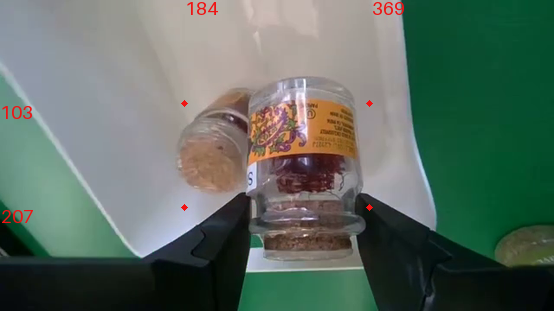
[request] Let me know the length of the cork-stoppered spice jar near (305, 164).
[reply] About 6.0 centimetres, I think.
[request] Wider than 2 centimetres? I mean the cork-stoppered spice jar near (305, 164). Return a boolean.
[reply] True
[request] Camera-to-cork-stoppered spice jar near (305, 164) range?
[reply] Roughly 8.7 centimetres.
